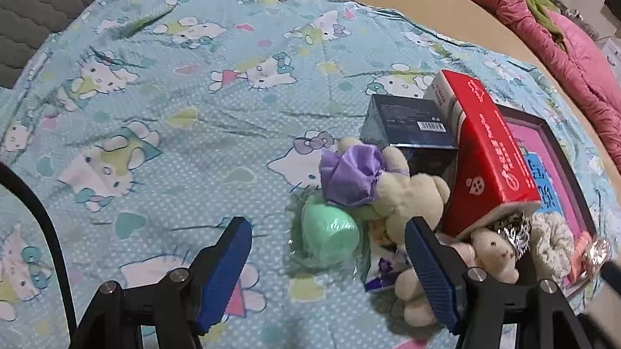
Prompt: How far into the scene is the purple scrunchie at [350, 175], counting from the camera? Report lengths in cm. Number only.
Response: 19.1

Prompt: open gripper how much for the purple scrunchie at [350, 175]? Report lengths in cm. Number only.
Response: 4.9

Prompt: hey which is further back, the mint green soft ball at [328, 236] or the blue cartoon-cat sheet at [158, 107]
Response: blue cartoon-cat sheet

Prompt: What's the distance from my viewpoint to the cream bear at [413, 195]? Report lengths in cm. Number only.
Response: 19.0

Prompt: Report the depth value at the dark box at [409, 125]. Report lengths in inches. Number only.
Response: 9.4

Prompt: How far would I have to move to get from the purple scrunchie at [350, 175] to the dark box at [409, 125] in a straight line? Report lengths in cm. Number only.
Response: 8.6

